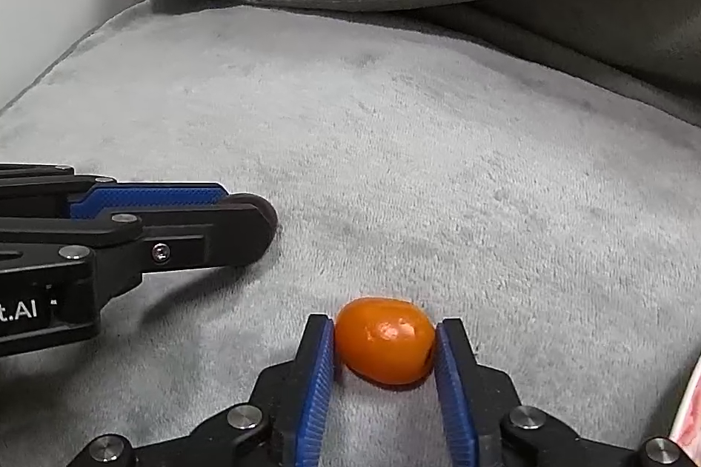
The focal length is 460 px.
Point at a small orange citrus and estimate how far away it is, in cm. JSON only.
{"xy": [384, 340], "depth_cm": 11.4}
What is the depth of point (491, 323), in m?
0.13
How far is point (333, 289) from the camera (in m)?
0.14
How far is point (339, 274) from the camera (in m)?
0.15
